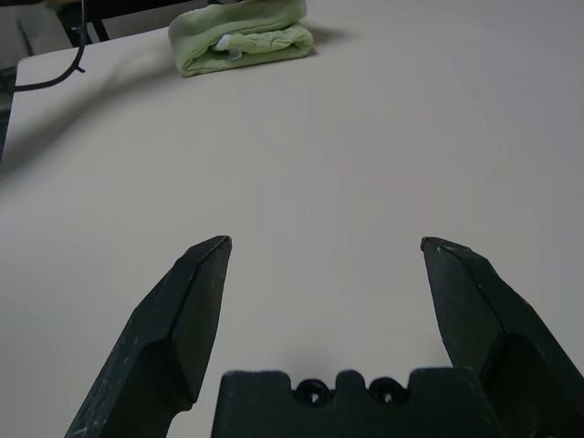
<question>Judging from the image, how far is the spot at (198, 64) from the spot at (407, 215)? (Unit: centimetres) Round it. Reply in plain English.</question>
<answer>Best guess: 36 centimetres.</answer>
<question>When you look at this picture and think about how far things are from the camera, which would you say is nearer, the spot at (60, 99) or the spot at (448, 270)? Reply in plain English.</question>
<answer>The spot at (448, 270) is closer.</answer>
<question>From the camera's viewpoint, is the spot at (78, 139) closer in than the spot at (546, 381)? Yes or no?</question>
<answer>No</answer>
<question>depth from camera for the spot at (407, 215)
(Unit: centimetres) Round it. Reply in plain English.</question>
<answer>Estimated at 25 centimetres.</answer>
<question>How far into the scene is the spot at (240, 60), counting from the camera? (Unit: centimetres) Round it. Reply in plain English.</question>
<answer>About 48 centimetres from the camera.</answer>
